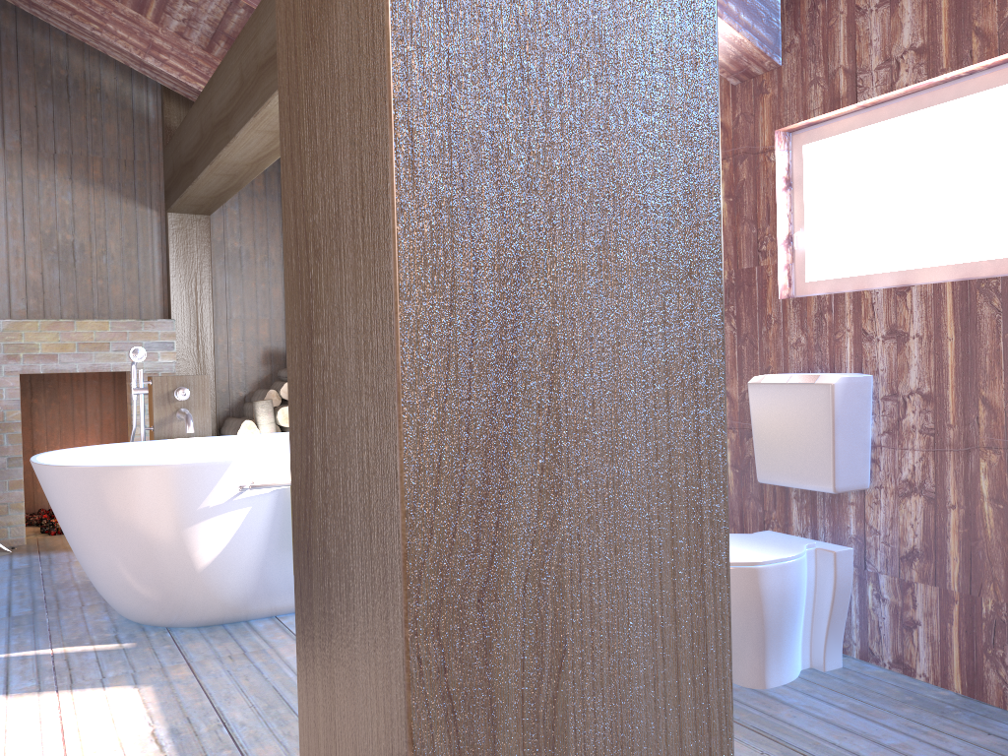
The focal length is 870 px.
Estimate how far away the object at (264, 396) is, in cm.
567.2
